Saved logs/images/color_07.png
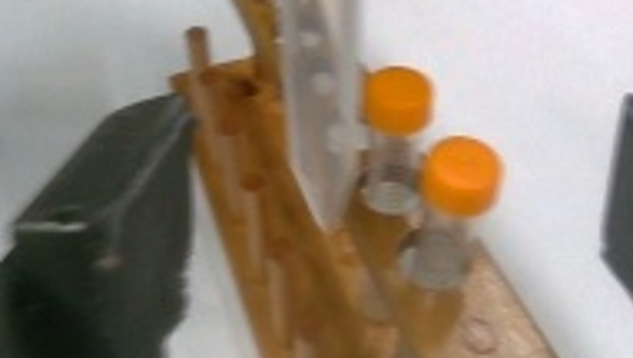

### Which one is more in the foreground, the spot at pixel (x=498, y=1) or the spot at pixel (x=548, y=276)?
spot at pixel (x=548, y=276)

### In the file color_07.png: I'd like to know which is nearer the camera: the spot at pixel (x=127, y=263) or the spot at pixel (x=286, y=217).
spot at pixel (x=127, y=263)

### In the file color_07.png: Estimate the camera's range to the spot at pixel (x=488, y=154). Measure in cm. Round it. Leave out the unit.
19

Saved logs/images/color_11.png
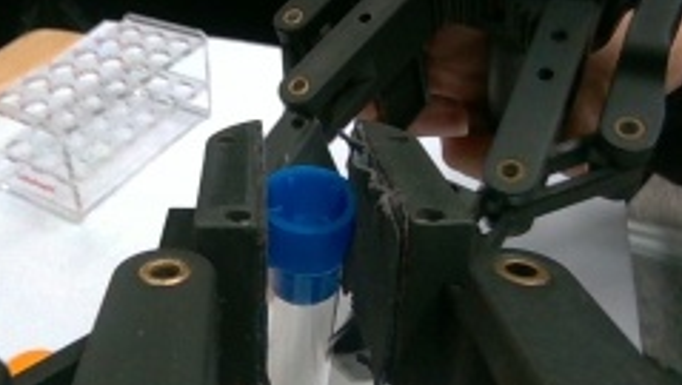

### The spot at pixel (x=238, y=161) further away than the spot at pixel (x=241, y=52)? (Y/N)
N

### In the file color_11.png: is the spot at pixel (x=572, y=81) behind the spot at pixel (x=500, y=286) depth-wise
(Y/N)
Y

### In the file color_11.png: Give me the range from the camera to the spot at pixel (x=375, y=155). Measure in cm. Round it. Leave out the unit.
9

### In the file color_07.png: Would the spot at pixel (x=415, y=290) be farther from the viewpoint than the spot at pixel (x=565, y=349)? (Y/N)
N

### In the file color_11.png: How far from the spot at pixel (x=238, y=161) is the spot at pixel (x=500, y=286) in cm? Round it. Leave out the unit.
4

